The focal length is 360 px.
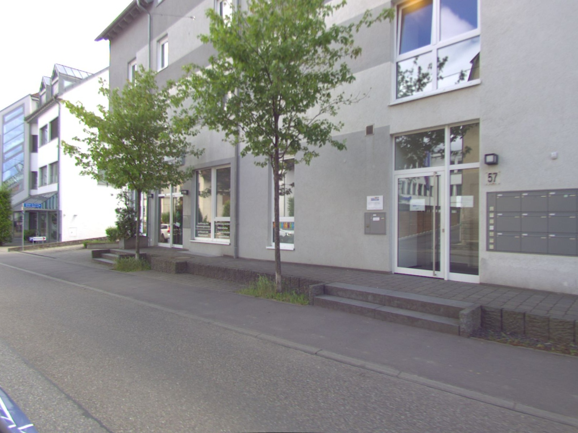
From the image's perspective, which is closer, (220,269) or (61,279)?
(220,269)

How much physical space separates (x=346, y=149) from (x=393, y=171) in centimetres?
120

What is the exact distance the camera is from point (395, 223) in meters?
7.84

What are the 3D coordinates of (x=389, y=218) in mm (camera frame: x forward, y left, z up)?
(7805, -2172, -43)

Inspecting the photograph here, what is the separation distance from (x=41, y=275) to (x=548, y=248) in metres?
12.9

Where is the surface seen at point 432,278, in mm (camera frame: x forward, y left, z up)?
(7259, -2877, -1202)

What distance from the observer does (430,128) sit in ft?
24.1

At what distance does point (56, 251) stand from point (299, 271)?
17.5m

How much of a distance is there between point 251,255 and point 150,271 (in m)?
3.22

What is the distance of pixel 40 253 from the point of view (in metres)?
19.2

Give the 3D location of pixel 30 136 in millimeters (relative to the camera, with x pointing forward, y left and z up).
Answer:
(31819, 23164, 6999)

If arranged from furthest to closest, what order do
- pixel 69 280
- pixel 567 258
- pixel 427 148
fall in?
pixel 69 280 → pixel 427 148 → pixel 567 258

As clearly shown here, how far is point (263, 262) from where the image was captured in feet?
34.0

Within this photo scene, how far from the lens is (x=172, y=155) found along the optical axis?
1193cm

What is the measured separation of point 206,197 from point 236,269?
7.27 m

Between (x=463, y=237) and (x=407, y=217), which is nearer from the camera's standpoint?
(x=407, y=217)

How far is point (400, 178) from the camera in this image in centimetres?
784

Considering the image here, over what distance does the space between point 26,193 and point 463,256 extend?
35.8 m

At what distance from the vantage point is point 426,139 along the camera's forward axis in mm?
8736

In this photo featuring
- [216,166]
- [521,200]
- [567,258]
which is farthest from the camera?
[216,166]

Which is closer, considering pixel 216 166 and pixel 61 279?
pixel 61 279

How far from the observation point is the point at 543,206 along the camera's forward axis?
5889 mm

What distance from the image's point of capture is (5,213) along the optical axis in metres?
24.3
